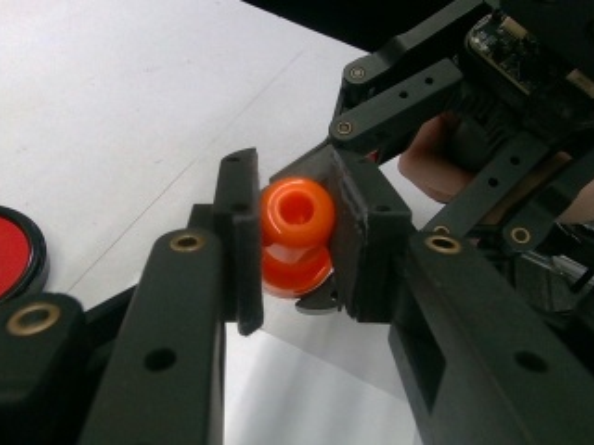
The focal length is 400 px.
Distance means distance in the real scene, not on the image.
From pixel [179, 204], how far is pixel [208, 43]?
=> Measured point to point, pixel [179, 204] and pixel [208, 43] are 21.1 centimeters apart.
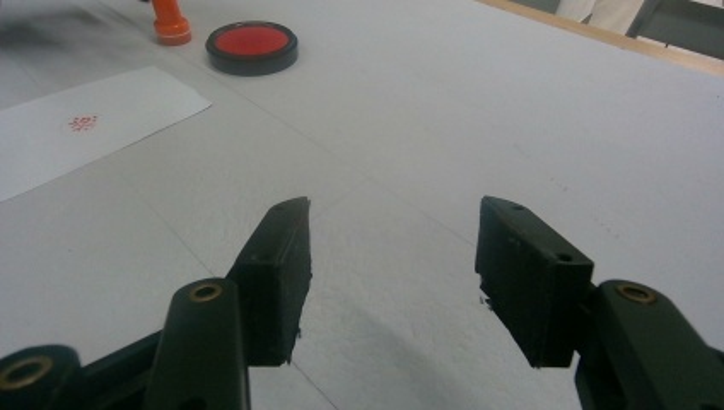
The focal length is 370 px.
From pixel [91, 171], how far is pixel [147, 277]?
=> Measured point to point, pixel [91, 171] and pixel [147, 277] are 8.2 centimeters apart.
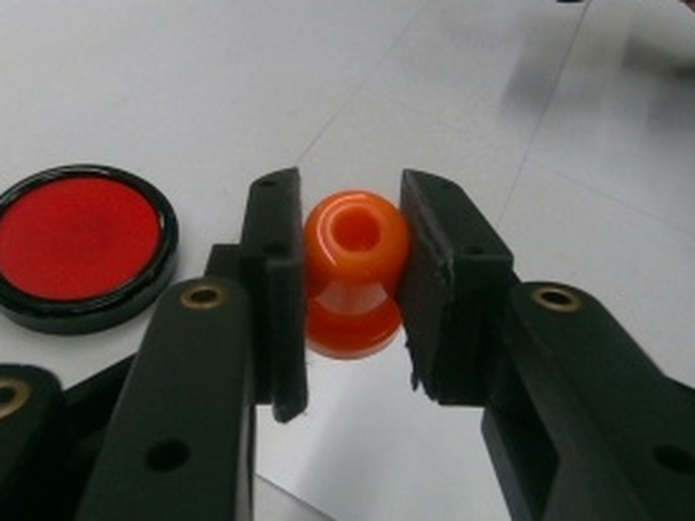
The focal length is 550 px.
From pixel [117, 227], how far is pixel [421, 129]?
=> Measured point to point, pixel [117, 227] and pixel [421, 129] are 15.7 centimeters apart.
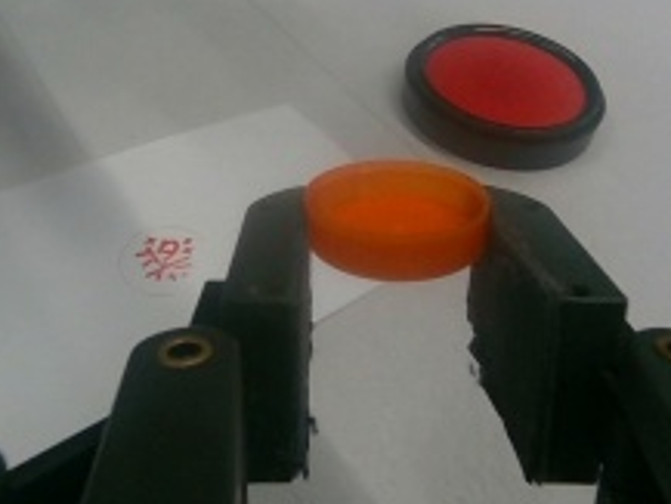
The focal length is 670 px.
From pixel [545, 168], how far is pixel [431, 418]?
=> Measured point to point, pixel [545, 168] and pixel [431, 418] are 10.0 centimeters apart.
